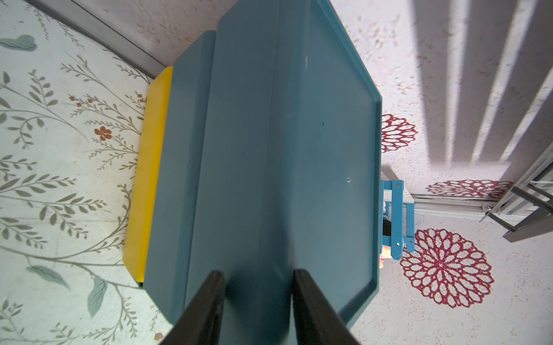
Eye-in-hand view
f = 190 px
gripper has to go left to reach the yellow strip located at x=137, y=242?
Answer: Yep.
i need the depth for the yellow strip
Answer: Approx. 184 mm.
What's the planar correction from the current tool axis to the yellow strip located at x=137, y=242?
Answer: 120 mm left, then 52 mm down.
